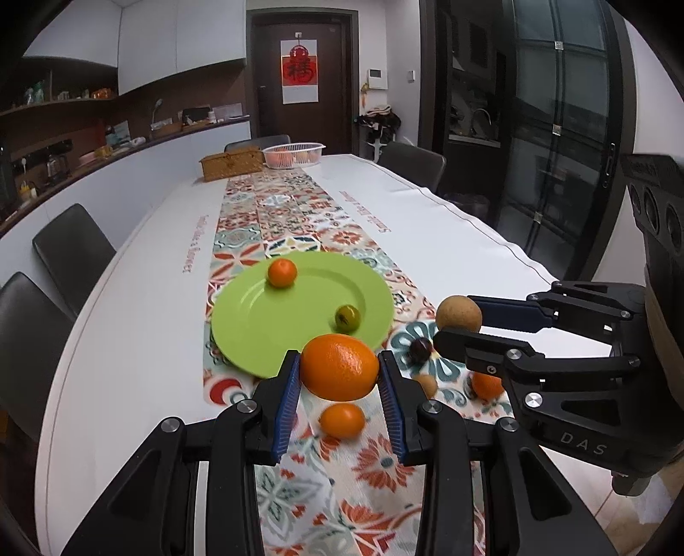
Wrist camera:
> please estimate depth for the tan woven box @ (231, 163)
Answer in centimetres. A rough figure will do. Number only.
92
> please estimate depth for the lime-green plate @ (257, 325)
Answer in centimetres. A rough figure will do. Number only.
30
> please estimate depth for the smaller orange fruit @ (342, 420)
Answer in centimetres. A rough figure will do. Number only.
19
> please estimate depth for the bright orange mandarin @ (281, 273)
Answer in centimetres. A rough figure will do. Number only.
34
